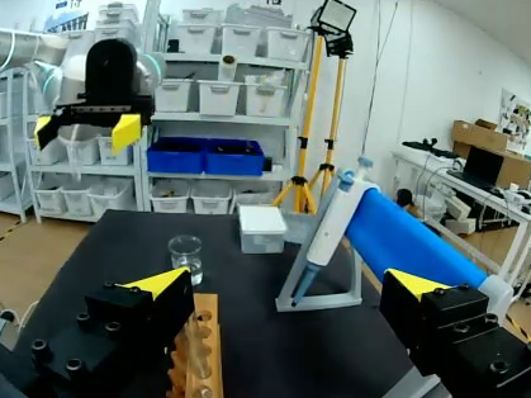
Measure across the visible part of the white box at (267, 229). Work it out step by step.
Physical span ~ 10.2 cm
Endpoints: (241, 229), (285, 229)
Span in the image = 285 - 241 = 44 px
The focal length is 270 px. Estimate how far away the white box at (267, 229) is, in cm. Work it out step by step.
Depth = focal length * physical span / span in the image = 270 * 10.2 / 44 = 62.6 cm
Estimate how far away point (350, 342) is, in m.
0.376
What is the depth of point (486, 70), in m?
2.793
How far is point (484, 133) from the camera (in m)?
2.614
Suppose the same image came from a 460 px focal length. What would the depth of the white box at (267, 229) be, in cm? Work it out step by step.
Depth = focal length * physical span / span in the image = 460 * 10.2 / 44 = 106.6 cm
